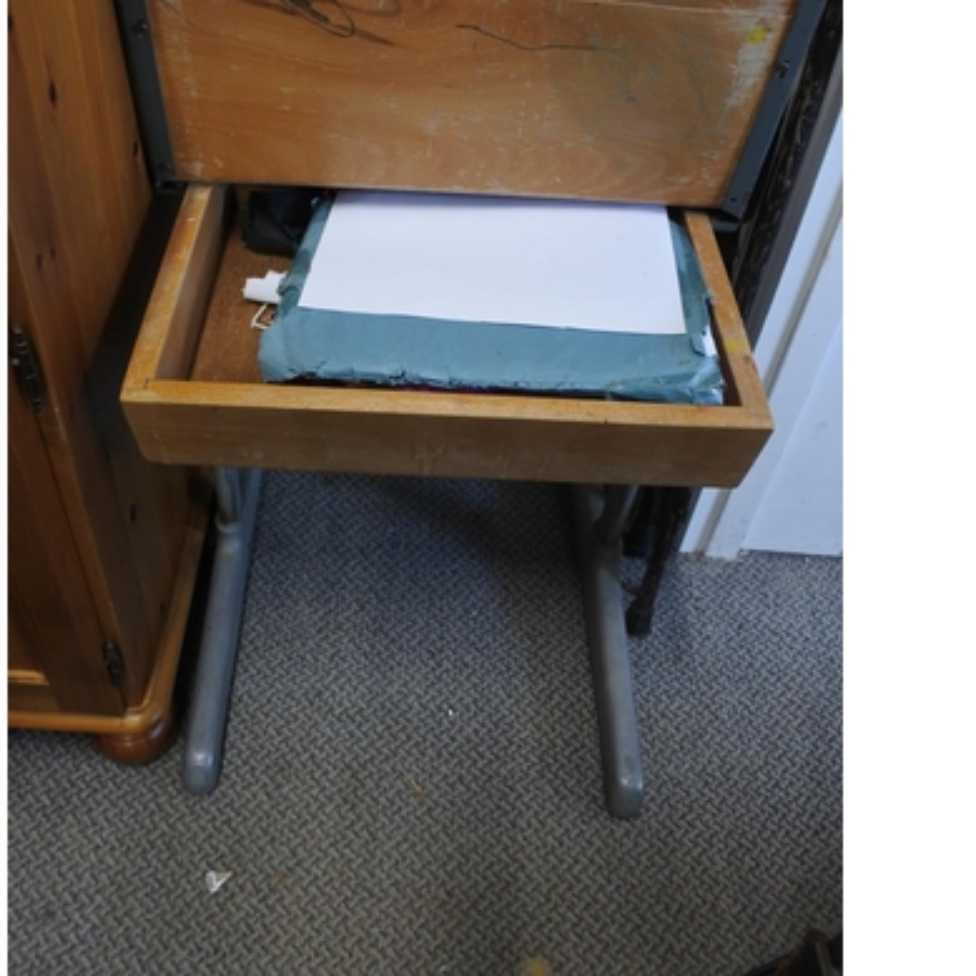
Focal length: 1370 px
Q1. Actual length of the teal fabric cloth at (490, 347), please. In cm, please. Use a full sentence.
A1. The longest visible dimension of the teal fabric cloth at (490, 347) is 35.2 cm.

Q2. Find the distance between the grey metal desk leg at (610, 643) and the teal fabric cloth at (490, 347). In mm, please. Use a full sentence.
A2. From the grey metal desk leg at (610, 643) to the teal fabric cloth at (490, 347) it is 506 mm.

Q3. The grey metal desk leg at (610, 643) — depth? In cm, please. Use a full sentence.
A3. Measured from the camera, the grey metal desk leg at (610, 643) is 144.4 cm away.

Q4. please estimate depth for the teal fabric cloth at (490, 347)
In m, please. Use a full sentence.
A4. Looking through the camera, the teal fabric cloth at (490, 347) is about 1.074 m away.

